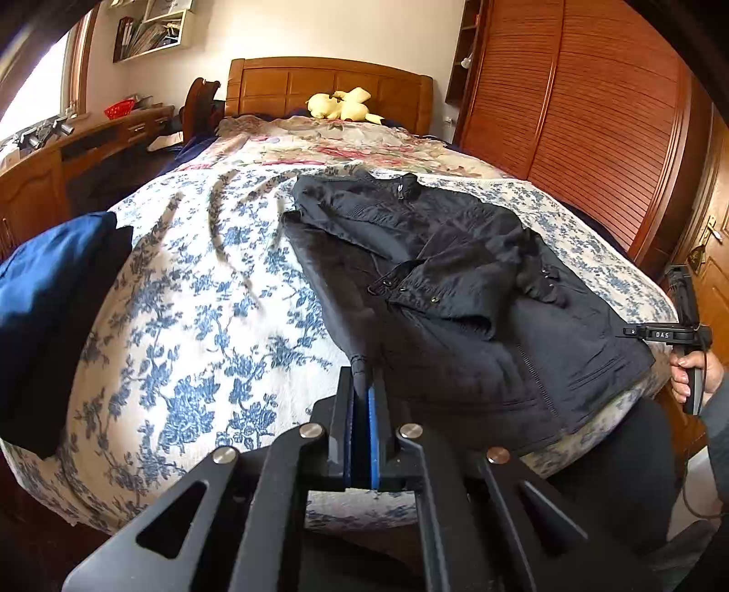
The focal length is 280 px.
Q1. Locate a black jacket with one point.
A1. (456, 292)

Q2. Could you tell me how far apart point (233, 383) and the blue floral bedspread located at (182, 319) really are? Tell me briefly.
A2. I'd say 11.0 cm.

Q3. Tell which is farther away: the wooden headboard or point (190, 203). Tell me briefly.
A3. I think the wooden headboard.

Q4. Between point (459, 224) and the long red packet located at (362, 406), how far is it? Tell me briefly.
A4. I can't find the long red packet in this picture.

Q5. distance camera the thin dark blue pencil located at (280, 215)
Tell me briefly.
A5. This image doesn't seem to have a thin dark blue pencil in it.

